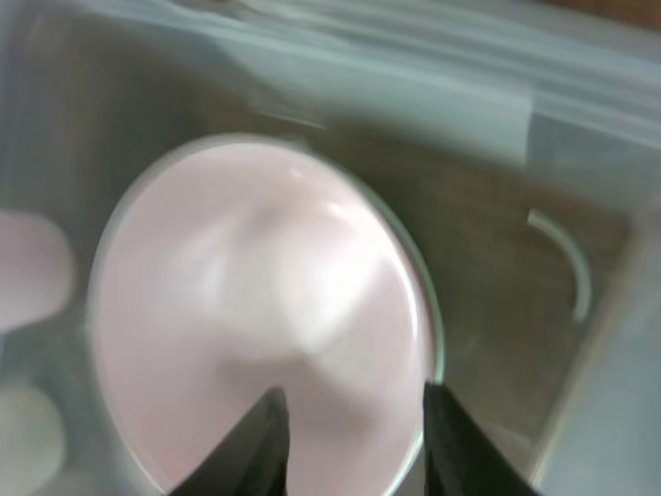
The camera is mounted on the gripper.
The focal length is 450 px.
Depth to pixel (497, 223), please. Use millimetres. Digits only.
159

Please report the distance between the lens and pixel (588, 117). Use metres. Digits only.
0.145

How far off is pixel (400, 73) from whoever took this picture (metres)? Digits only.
0.170

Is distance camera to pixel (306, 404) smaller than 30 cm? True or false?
true

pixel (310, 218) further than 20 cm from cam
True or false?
false

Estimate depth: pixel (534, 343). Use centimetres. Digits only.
15.6

